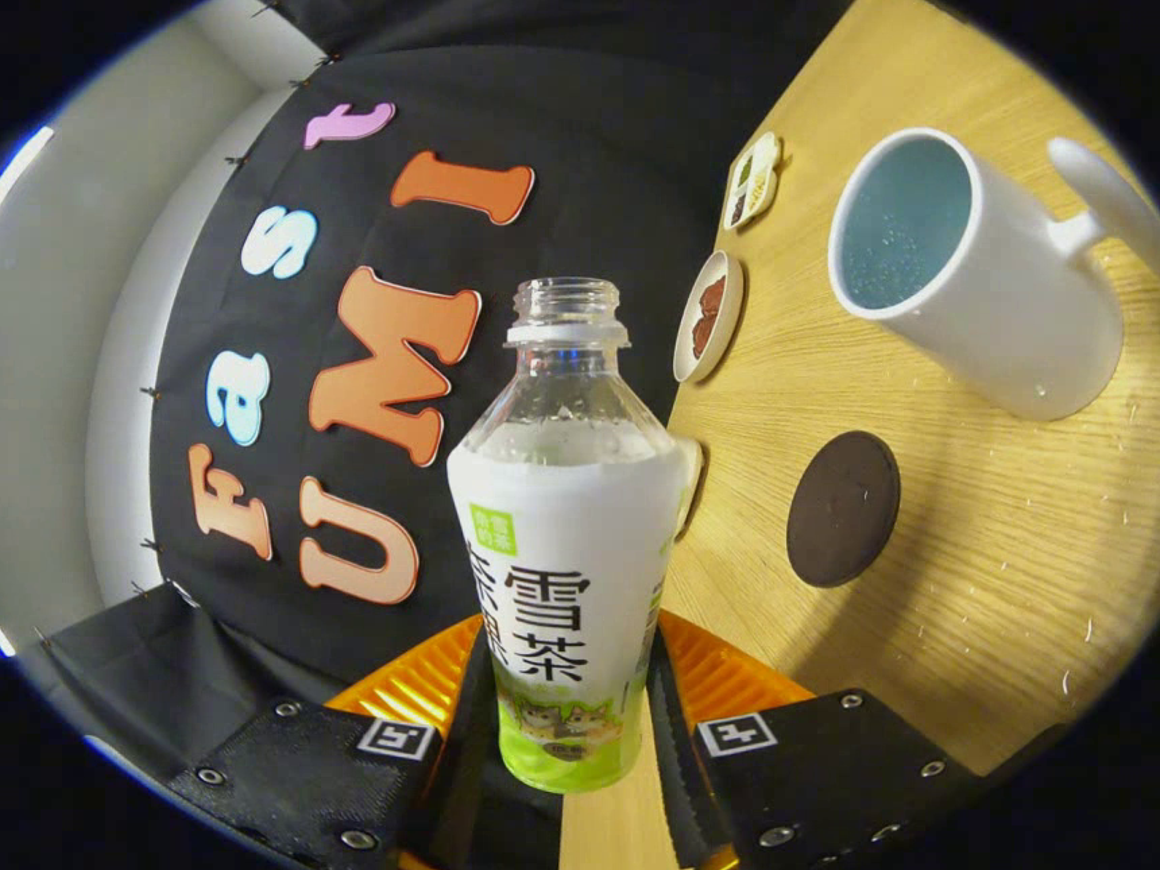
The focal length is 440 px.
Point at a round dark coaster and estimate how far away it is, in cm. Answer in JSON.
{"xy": [843, 513], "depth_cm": 19.5}
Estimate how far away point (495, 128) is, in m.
0.71
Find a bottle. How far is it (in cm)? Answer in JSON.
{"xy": [567, 468], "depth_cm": 8.6}
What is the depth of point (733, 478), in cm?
36.3
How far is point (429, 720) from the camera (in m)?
0.08
